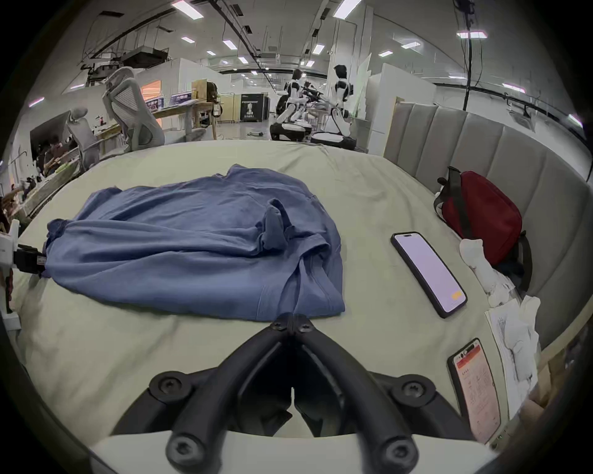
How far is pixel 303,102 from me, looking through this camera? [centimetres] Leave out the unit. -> 262.5
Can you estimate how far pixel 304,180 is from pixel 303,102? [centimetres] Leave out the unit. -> 323.2
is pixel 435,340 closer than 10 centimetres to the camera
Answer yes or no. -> no
